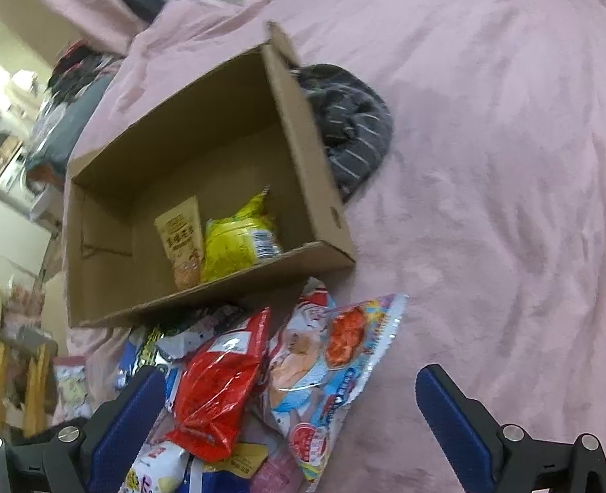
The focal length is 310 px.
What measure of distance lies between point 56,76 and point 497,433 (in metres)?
1.279

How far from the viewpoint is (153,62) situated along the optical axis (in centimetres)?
69.0

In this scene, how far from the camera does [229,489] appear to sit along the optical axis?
0.164 meters

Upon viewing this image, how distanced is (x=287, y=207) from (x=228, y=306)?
103 mm

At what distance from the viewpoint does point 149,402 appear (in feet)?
0.287

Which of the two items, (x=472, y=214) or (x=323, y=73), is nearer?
(x=472, y=214)

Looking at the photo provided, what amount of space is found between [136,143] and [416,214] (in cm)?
27.9

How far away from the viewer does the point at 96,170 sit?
29.5cm

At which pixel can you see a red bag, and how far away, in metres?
[222, 384], 0.175 metres

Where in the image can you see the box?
(303, 109)

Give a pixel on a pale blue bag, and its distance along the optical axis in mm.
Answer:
(329, 374), 161 mm

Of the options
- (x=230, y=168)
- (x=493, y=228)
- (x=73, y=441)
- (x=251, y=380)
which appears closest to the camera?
(x=73, y=441)

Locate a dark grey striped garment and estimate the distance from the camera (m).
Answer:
(349, 119), 0.290 m

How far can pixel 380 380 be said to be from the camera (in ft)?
0.630

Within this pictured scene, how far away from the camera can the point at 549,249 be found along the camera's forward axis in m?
0.174

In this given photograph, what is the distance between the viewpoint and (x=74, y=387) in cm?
30.5

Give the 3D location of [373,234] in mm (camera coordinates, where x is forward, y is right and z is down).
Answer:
(257, 59, -10)

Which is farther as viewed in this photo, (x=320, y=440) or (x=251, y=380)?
(x=251, y=380)

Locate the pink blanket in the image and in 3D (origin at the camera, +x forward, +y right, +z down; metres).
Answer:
(532, 196), at (0.199, 0.183, -0.045)

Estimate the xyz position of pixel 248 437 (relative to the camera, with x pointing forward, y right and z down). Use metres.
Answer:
(0.203, -0.041, 0.143)

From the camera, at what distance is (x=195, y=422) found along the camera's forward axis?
0.159 m

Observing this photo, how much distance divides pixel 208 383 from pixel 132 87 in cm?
71.8
